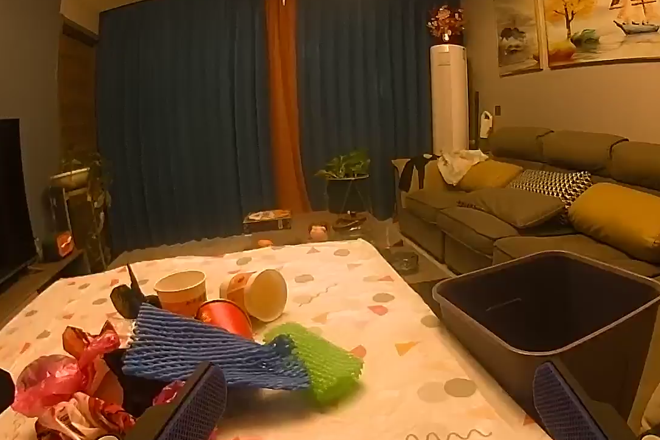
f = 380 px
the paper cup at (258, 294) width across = 0.06 meters
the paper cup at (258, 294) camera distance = 0.47 meters
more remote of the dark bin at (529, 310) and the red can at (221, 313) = the dark bin
